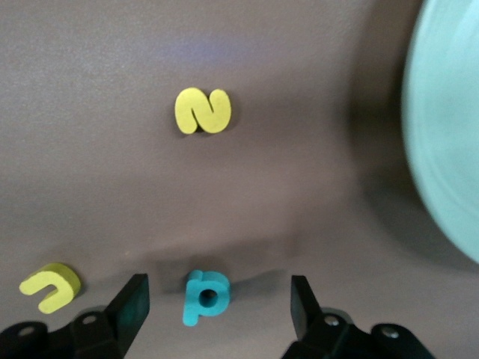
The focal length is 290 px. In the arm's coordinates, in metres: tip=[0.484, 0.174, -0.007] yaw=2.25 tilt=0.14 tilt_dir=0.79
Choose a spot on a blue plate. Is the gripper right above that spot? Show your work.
Blue plate: at (441, 80)
Where the gripper would land: (222, 286)
Gap right in the picture ≈ 0.101 m
Gap up in the picture ≈ 0.109 m
Picture right, in the arm's axes = (cos(yaw), sin(yaw)) = (cos(2.25), sin(2.25)) = (-0.628, 0.778)
Picture up, in the arm's axes = (-sin(yaw), cos(yaw)) = (-0.778, -0.628)
Move = gap right · picture right + gap up · picture up = 0.101 · (-0.628, 0.778) + 0.109 · (-0.778, -0.628) = (-0.148, 0.010) m
Goal = tip + move = (0.484, 0.174) + (-0.148, 0.010) = (0.336, 0.184) m
Distance to move = √((-0.148)² + 0.010²) = 0.148 m
Lined up (within 0.02 m)? 0.148 ≥ 0.02, so no
